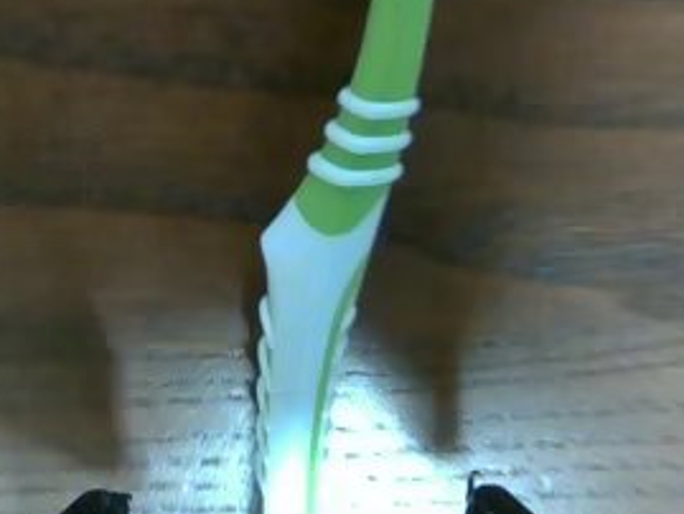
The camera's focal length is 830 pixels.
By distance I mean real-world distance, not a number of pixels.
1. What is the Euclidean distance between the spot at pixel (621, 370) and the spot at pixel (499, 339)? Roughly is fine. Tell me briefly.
Estimated: 16 millimeters.
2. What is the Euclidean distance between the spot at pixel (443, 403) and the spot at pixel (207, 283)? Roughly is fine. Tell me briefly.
Estimated: 33 millimeters.
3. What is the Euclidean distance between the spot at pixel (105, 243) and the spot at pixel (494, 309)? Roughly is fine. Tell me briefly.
Estimated: 47 millimeters.
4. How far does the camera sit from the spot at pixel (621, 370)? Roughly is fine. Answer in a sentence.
The camera is 105 millimeters from the spot at pixel (621, 370).
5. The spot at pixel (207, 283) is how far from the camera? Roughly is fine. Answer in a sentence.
That's 96 millimeters.
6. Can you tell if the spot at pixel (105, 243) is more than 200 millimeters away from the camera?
No
